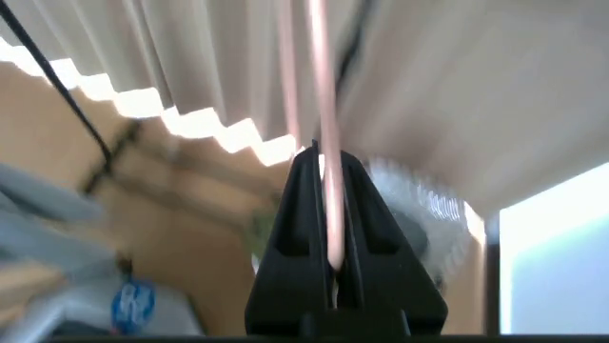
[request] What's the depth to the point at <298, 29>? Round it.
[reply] about 80 cm
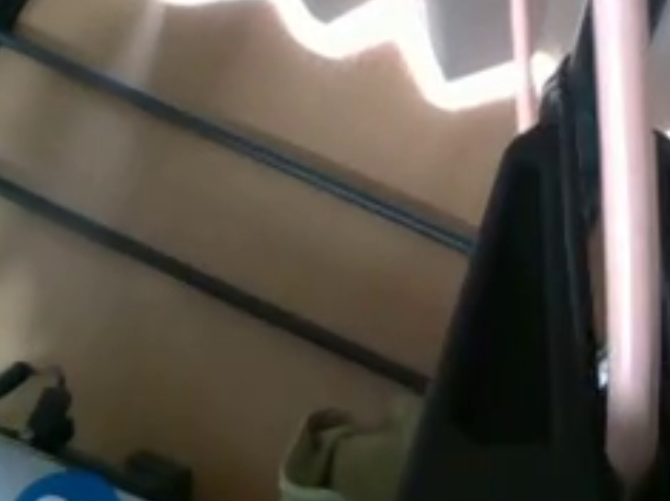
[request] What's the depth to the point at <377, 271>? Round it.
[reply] about 104 cm
